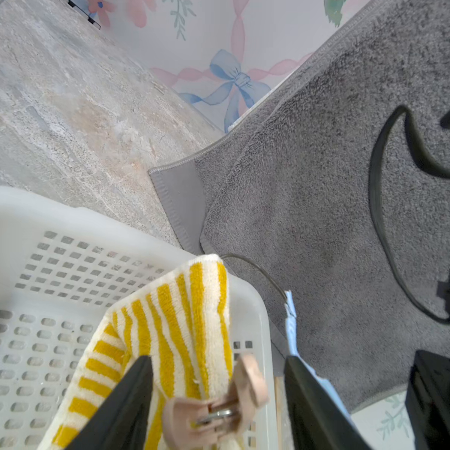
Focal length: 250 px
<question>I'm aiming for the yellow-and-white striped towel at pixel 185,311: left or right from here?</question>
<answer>left</answer>
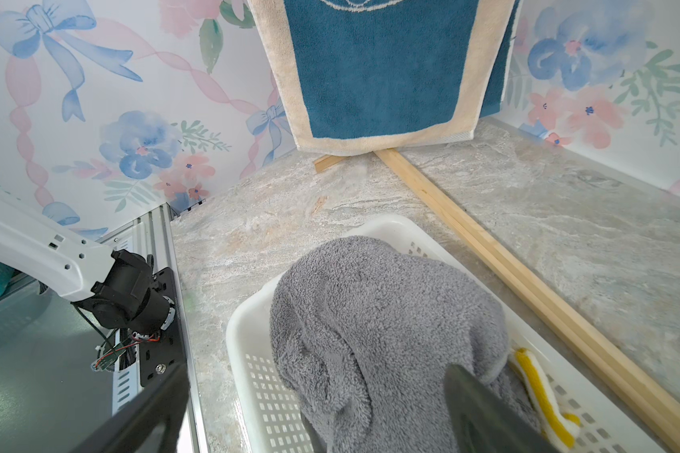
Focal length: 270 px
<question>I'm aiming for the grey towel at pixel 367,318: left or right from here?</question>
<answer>right</answer>
